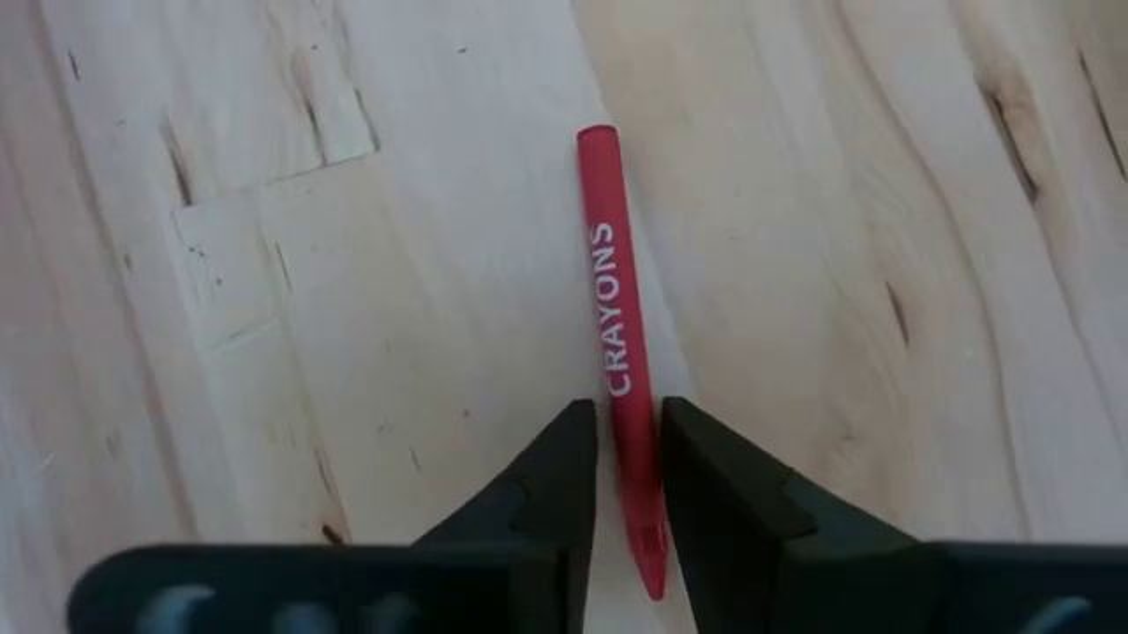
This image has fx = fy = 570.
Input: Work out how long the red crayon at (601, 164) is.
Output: 7.8 centimetres.
